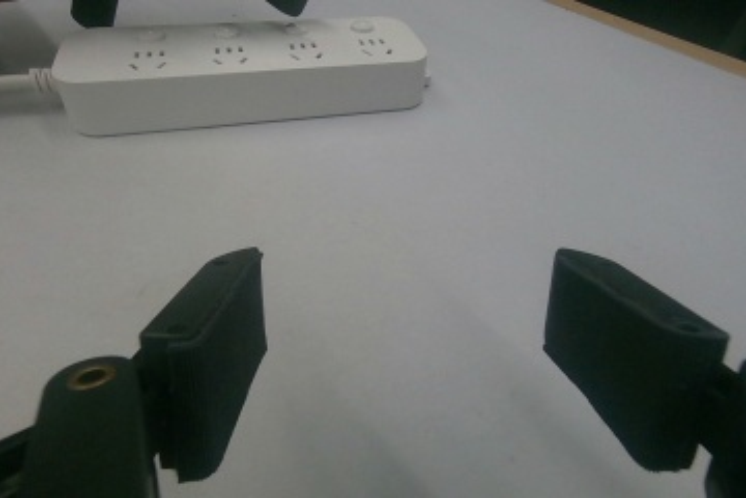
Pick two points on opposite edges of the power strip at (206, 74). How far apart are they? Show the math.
Physical size ≈ 19.7 cm
Edge pixels: (53, 86), (425, 57)
Size in pixels = √((425 - 53)² + (86 - 57)²) = 373 px
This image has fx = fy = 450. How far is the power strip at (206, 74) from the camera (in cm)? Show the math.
Depth = focal length × physical size / size in pixels = 450 × 19.7 / 373 = 23.8 cm
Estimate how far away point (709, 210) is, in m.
0.230
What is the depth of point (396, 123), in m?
0.268
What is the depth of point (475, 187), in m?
0.230
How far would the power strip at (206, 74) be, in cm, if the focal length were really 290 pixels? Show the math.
Depth = focal length × physical size / size in pixels = 290 × 19.7 / 373 = 15.3 cm
